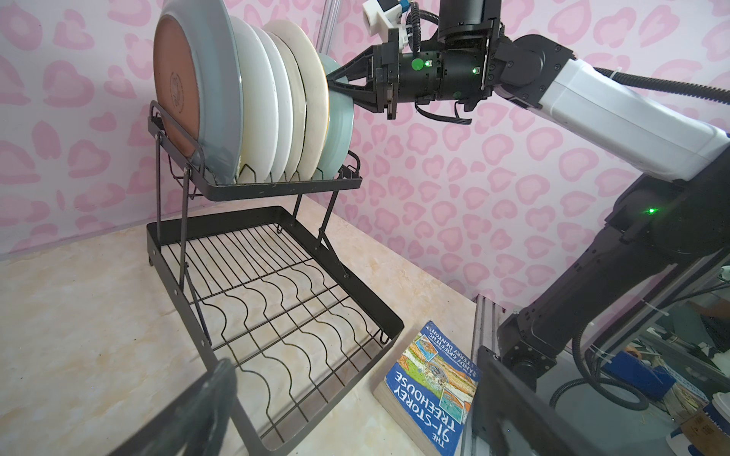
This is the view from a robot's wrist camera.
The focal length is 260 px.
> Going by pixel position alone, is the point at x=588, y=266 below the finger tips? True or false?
False.
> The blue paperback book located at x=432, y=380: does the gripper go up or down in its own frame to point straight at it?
You'd move down.
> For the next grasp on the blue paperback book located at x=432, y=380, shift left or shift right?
Right, as far as I can tell.
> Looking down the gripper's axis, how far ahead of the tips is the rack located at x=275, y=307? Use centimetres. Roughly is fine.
29 centimetres along the approach axis.
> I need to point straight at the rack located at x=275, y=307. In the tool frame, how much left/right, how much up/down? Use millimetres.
In gripper coordinates, pointing the fingers straight at the rack located at x=275, y=307 calls for a shift of 139 millimetres to the left and 238 millimetres down.
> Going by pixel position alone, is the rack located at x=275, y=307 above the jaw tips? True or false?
True.
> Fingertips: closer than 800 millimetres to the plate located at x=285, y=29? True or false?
true
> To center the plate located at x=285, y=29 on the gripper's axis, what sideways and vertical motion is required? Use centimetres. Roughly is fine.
Move the gripper 8 centimetres to the left and 15 centimetres up.
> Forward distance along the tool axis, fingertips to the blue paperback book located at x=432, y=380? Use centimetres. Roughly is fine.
22 centimetres forward.
